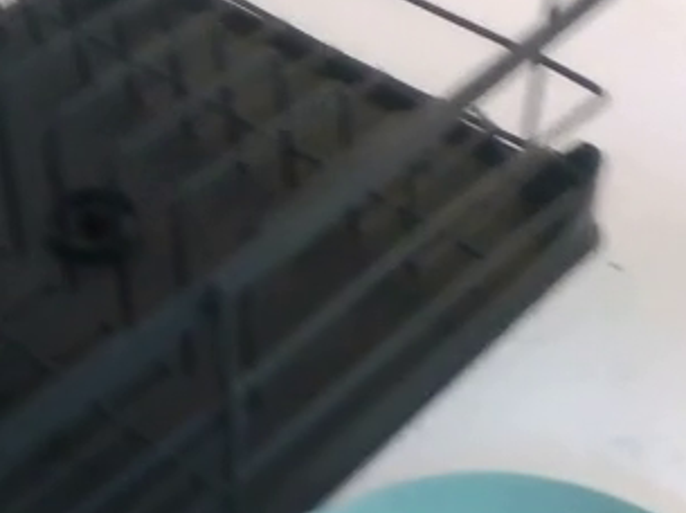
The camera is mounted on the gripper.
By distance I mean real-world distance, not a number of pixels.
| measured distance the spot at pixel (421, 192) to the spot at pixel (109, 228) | 12.5 cm. |
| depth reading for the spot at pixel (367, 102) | 58.7 cm. |
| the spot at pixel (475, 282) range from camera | 50.3 cm. |
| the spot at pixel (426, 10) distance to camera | 64.3 cm. |
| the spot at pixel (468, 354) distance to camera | 48.8 cm. |
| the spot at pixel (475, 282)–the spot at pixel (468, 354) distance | 2.9 cm. |
